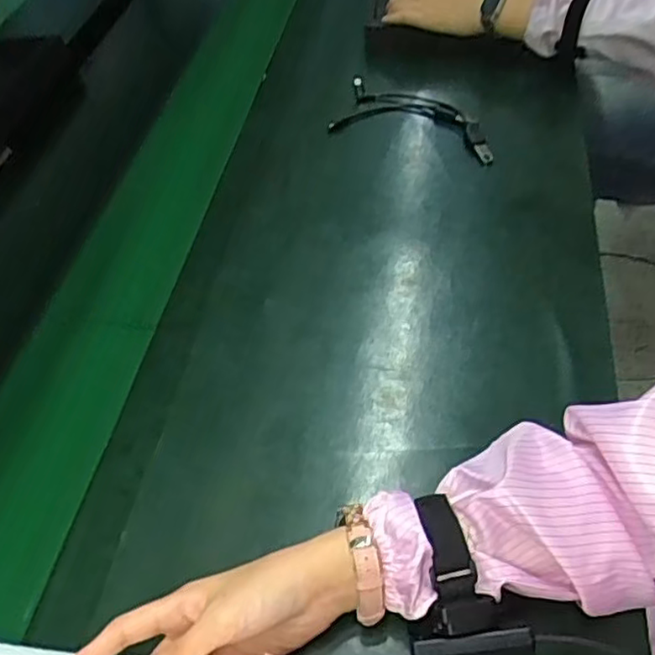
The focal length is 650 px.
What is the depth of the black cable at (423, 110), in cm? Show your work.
Opposite edges: (328, 124), (493, 159)
Real span: about 19.9 cm
Span in pixels = sqrt((493 - 328)^2 + (159 - 124)^2) = 169 px
Depth = focal length * real span / span in pixels = 650 * 19.9 / 169 = 76.5 cm
